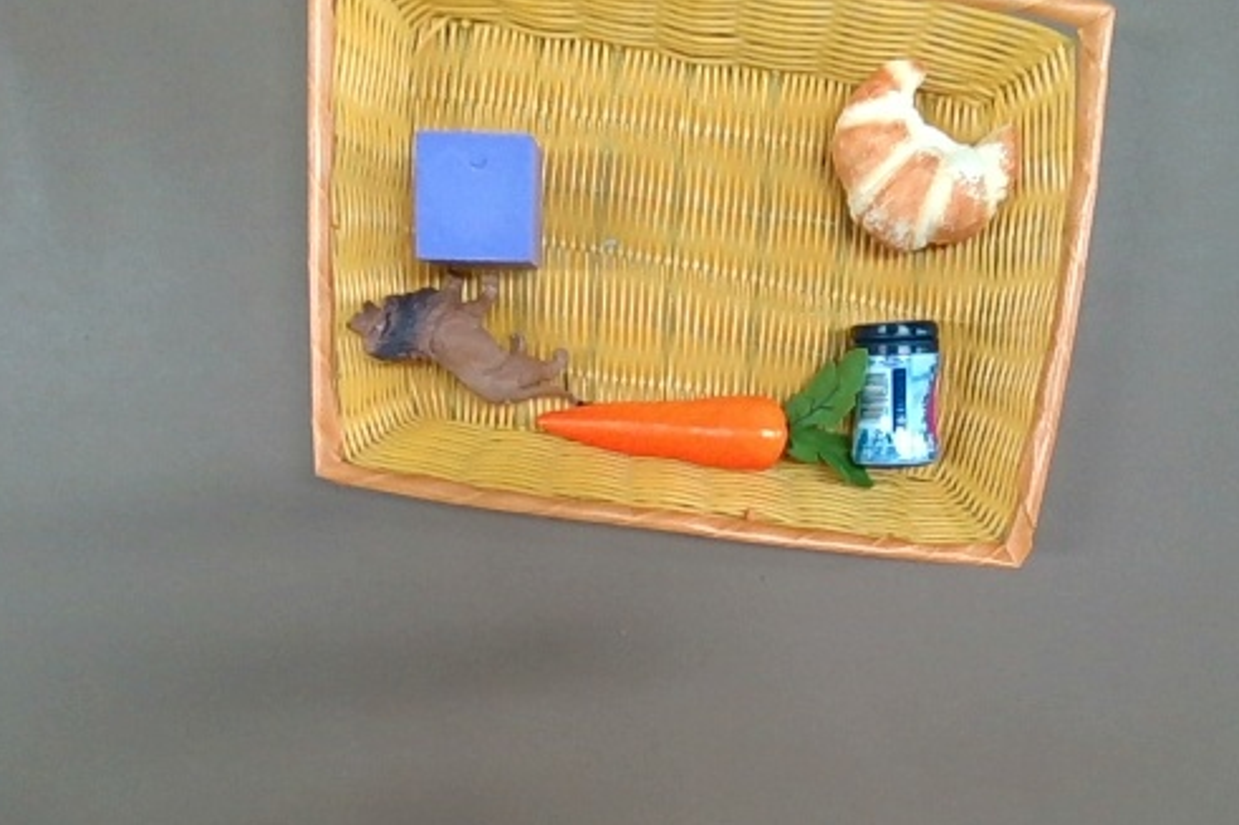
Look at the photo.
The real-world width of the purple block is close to 62 mm.
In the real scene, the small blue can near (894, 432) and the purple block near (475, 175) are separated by 259 mm, point to point.
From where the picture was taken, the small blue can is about 537 mm away.
